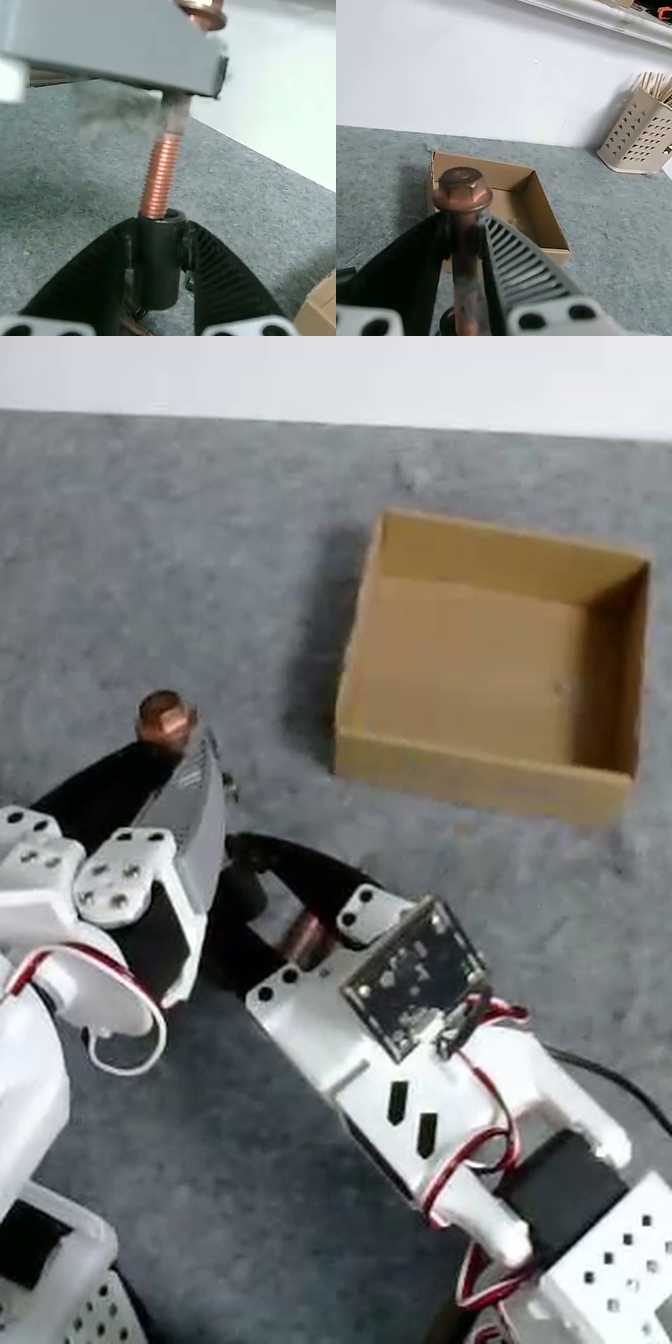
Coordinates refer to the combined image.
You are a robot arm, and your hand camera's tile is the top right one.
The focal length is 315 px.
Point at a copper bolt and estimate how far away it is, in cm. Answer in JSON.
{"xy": [461, 192], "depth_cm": 10.0}
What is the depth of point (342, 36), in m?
0.407
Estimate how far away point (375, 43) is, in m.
0.425
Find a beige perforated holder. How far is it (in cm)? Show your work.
Position in the image: (642, 132)
Opposite edges: (625, 172), (668, 105)
Size in pixels = sqrt((668 - 625)^2 + (172 - 105)^2) = 80 px
True size: about 15.5 cm
Distance = focal length * true size / size in pixels = 315 * 15.5 / 80 = 61.0 cm
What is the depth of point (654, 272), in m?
0.447
